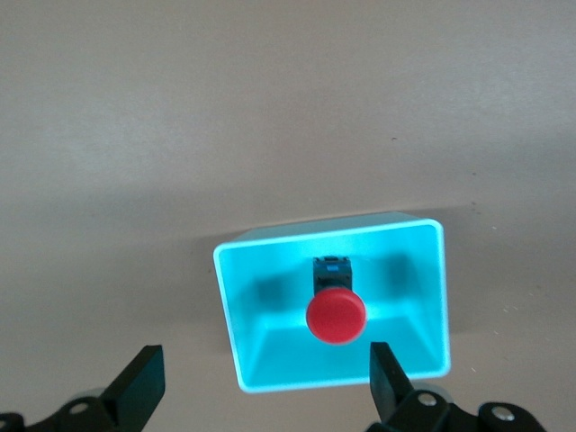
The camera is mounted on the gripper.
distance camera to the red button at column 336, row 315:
0.217 m
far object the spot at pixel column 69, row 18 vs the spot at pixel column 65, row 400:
The spot at pixel column 65, row 400
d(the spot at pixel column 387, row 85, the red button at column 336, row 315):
0.173 m
